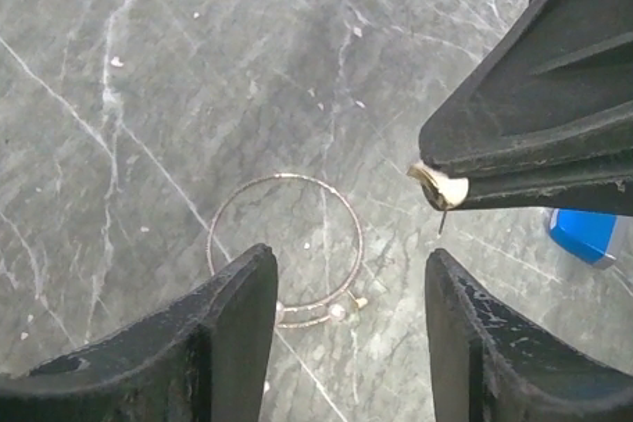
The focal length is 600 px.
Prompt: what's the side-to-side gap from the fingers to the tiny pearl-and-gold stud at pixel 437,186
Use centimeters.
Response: Something like 2.0 cm to the right.

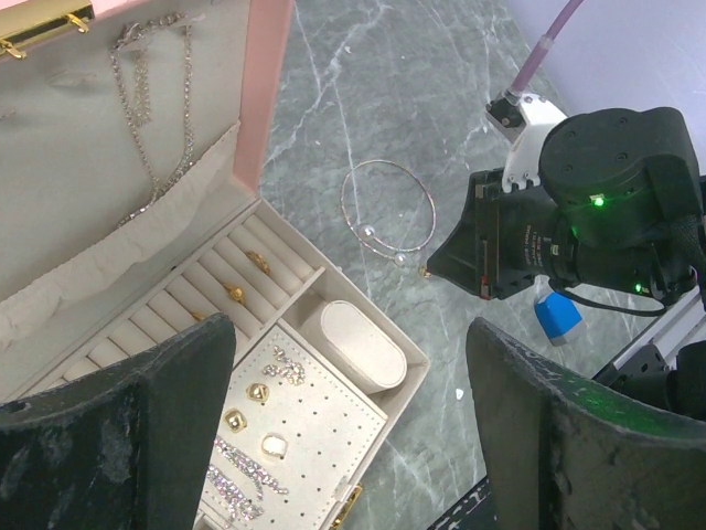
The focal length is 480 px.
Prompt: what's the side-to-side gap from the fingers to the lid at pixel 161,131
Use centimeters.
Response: Something like 9.2 cm to the left.

